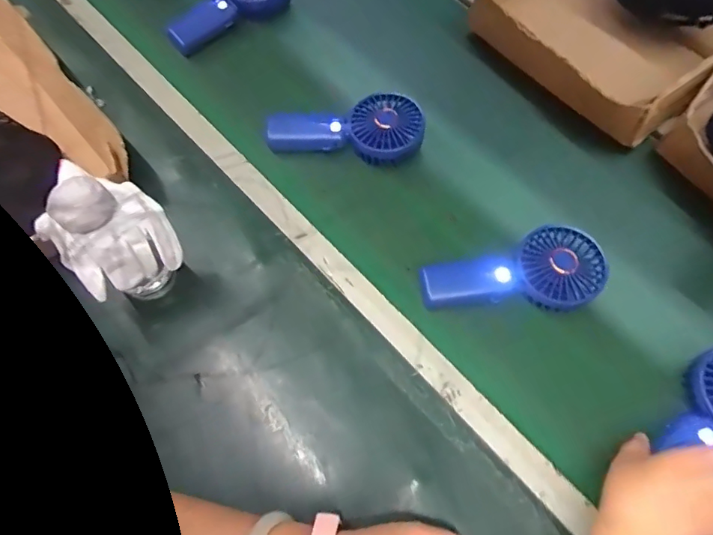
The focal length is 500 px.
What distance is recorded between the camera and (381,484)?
0.441m

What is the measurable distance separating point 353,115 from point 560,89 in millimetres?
254

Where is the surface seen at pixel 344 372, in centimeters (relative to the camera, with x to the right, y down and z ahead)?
(-1.1, 10.0, 48.0)

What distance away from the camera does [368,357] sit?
0.484 m

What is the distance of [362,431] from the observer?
46.2cm

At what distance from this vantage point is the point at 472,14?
66.9 cm

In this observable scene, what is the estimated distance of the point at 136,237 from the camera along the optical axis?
1.378ft

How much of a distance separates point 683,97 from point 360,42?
0.414 meters

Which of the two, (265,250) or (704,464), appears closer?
(704,464)

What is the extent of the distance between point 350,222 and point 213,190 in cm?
17.0

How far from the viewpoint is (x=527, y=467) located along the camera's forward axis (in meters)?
0.453

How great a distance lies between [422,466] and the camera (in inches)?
17.59

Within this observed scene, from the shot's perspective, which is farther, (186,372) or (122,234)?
(186,372)

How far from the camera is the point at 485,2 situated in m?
0.646

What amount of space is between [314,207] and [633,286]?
39.7 centimetres

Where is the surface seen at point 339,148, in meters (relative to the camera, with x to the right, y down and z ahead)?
(-0.020, -0.140, 0.590)

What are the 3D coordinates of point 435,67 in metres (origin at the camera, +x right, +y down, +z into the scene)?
(0.111, -0.281, 0.705)

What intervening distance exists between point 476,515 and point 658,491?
14.3cm

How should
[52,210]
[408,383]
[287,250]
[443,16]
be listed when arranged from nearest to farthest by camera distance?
[52,210] < [408,383] < [287,250] < [443,16]

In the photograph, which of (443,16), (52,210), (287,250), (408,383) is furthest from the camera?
(443,16)

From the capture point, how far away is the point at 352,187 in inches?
24.08

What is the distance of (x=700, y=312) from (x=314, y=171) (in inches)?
18.88

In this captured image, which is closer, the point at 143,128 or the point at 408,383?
the point at 408,383
